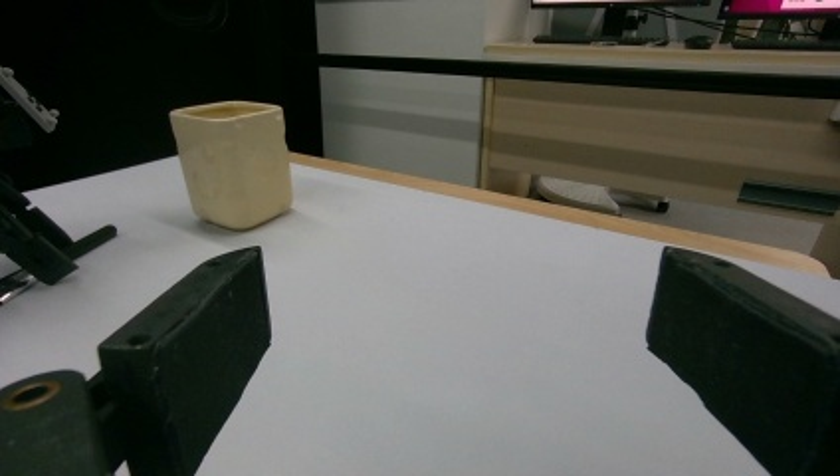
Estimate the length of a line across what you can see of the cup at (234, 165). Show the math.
True size: about 9.7 cm
Endpoints: (183, 173), (287, 157)
Size in pixels = sqrt((287 - 183)^2 + (173 - 157)^2) = 105 px
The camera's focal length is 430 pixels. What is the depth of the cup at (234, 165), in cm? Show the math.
Depth = focal length * true size / size in pixels = 430 * 9.7 / 105 = 39.7 cm
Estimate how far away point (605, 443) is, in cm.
20.6
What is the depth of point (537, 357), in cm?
26.1
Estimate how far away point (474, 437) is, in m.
0.210
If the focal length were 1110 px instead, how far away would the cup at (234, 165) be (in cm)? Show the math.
Depth = focal length * true size / size in pixels = 1110 * 9.7 / 105 = 102.5 cm
